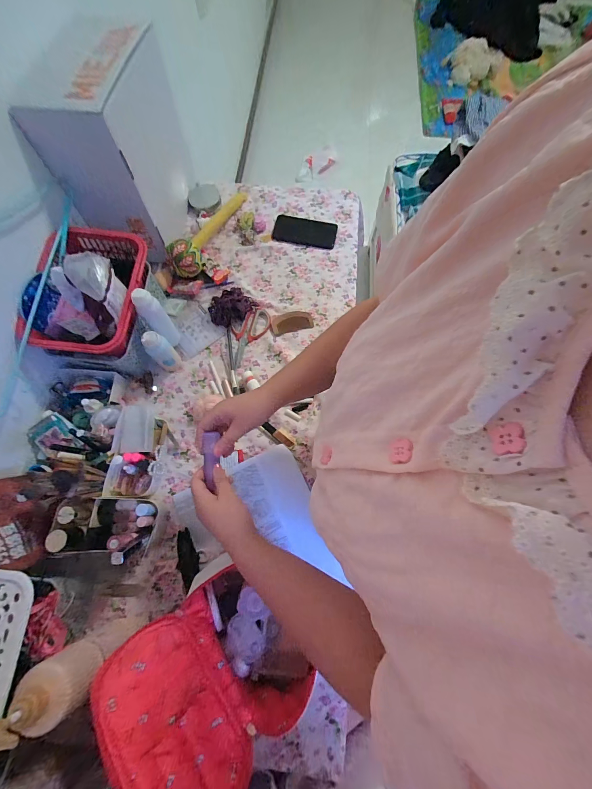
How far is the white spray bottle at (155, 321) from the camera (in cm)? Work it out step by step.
Opposite edges: (133, 290), (177, 346)
True size ~ 14.1 cm
Size in the image = sqrt((177 - 133)**2 + (346 - 290)**2) = 71 px
Focal length ~ 300 px
Depth = focal length * true size / size in the image = 300 * 14.1 / 71 = 59.6 cm
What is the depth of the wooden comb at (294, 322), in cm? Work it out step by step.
Opposite edges: (269, 327), (312, 317)
True size ~ 10.2 cm
Size in the image = sqrt((312 - 269)**2 + (327 - 317)**2) = 44 px
Depth = focal length * true size / size in the image = 300 * 10.2 / 44 = 69.5 cm
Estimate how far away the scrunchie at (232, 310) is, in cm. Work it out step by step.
Opposite edges: (243, 291), (214, 325)
True size ~ 10.3 cm
Size in the image = sqrt((243 - 214)**2 + (325 - 291)**2) = 45 px
Depth = focal length * true size / size in the image = 300 * 10.3 / 45 = 68.7 cm
